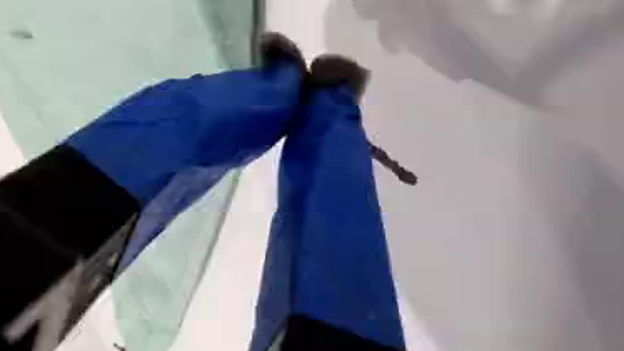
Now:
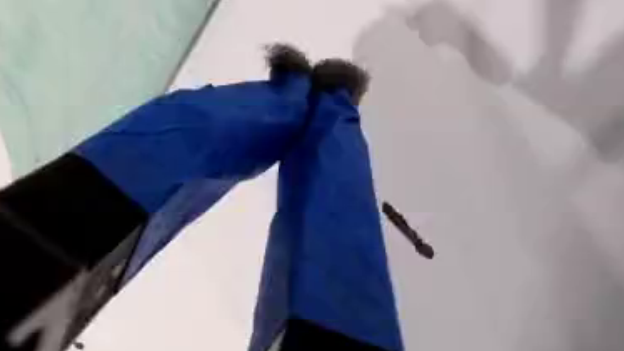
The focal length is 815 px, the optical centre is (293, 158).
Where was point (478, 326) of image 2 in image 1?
[469, 241]
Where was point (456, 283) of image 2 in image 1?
[440, 202]
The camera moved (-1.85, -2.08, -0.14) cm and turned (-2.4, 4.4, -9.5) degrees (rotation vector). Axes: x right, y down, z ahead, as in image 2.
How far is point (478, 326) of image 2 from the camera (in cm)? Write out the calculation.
Match in image 1: (469, 241)
Lens distortion: small
Corrected for the turn = (469, 241) rotated by (2.4, -4.4, 9.5) degrees = (391, 228)
Parallax in y = 228 - 326 = -98 px
Pixels from centre = 228 - 158 = 70 px
Depth = (focal length * move down - pixels from centre * move ahead) / parallax = (815 * (-2.08) - 70 * (-0.14)) / (-98) = (-1695.2 - (-9.8)) / (-98) = -1685.4 / (-98) = 17.2 cm
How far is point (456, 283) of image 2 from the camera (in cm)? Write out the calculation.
Match in image 1: (440, 202)
Lens distortion: small
Corrected for the turn = (440, 202) rotated by (2.4, -4.4, 9.5) degrees = (370, 186)
Parallax in y = 186 - 283 = -97 px
Pixels from centre = 186 - 158 = 28 px
Depth = (focal length * move down - pixels from centre * move ahead) / parallax = (815 * (-2.08) - 28 * (-0.14)) / (-97) = (-1695.2 - (-3.92)) / (-97) = -1691.28 / (-97) = 17.4 cm
